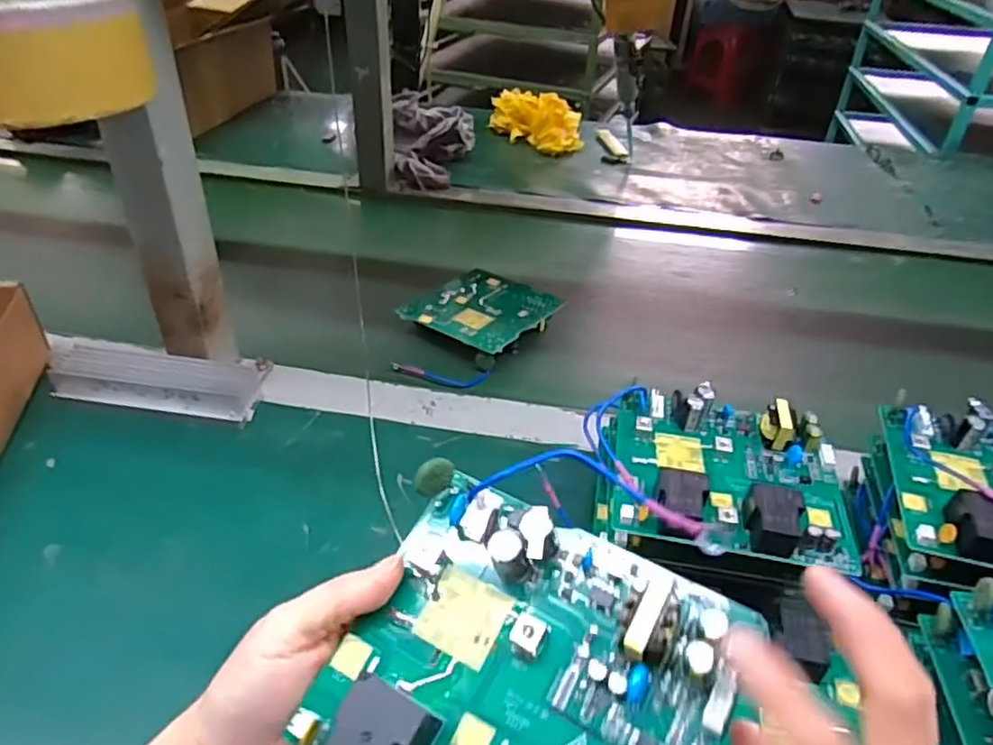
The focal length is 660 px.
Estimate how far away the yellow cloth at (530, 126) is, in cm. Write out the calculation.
Edges: (489, 117), (580, 126)
Actual size ≈ 15.2 cm
Size in pixels = √((580 - 489)² + (126 - 117)²) = 91 px
Distance = focal length · actual size / size in pixels = 660 · 15.2 / 91 = 110.2 cm
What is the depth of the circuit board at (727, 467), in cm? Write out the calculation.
Edges: (595, 496), (852, 531)
Actual size ≈ 15.1 cm
Size in pixels = √((852 - 595)² + (531 - 496)²) = 259 px
Distance = focal length · actual size / size in pixels = 660 · 15.1 / 259 = 38.5 cm
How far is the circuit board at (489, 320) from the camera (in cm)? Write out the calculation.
Edges: (396, 312), (561, 300)
Actual size ≈ 16.3 cm
Size in pixels = √((561 - 396)² + (312 - 300)²) = 165 px
Distance = focal length · actual size / size in pixels = 660 · 16.3 / 165 = 65.2 cm
